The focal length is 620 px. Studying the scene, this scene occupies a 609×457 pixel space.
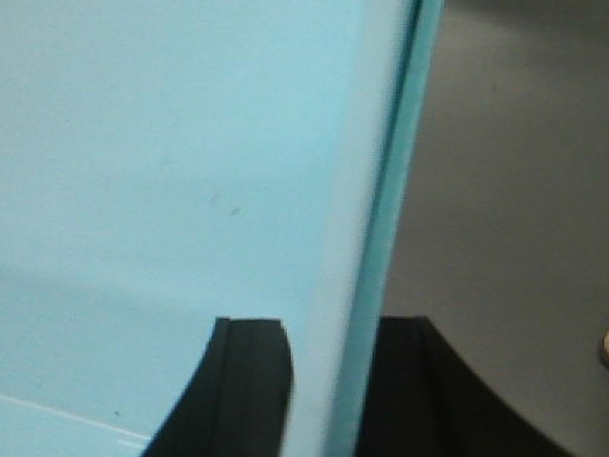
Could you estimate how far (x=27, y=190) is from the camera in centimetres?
20.9

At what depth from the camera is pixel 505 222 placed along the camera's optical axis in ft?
3.324

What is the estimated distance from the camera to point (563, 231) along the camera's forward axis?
99.4 centimetres

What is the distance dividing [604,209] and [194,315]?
0.932 m

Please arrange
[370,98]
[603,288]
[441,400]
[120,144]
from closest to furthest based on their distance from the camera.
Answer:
[441,400] → [370,98] → [120,144] → [603,288]

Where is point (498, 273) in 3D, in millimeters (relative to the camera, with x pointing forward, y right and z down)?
(1035, 322, 75)

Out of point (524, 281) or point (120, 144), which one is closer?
point (120, 144)

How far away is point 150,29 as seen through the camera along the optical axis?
0.207 m

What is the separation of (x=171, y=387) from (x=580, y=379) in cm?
94.9

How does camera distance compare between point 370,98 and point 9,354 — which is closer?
point 370,98

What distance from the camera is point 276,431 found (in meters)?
0.090

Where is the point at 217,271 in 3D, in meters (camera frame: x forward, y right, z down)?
(0.209, -0.029, 0.014)

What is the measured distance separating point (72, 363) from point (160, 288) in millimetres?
40

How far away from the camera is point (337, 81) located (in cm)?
21.1

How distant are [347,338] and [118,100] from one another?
0.134m

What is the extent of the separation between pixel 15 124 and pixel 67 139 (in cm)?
2.3

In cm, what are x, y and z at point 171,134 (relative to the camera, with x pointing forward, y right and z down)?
(19.8, -4.2, -3.0)

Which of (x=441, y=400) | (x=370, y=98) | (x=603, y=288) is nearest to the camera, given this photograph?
(x=441, y=400)

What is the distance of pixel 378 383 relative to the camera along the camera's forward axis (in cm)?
9.3

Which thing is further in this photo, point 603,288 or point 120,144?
point 603,288

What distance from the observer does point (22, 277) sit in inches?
8.30

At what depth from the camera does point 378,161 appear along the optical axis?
122 millimetres

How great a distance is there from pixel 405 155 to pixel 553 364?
998mm
